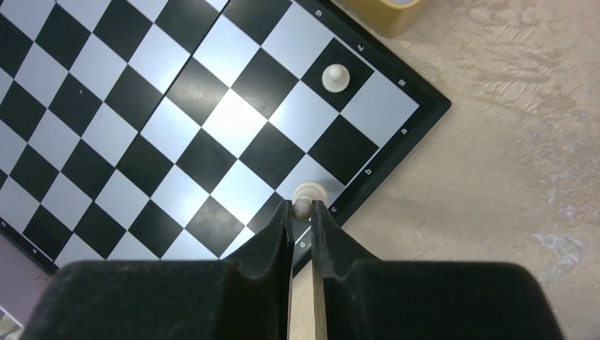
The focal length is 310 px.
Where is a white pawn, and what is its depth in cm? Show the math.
Position in the image: (336, 74)
Edges: (336, 64), (336, 92)
Size in pixels = 92 - 64 = 28 px
Actual size ~ 1.6 cm
Distance = focal length * actual size / size in pixels = 310 * 1.6 / 28 = 17.7 cm
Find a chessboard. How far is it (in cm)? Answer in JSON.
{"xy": [173, 118], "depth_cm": 20.0}
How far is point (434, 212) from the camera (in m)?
0.201
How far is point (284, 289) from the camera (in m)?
0.081
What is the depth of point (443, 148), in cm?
19.4
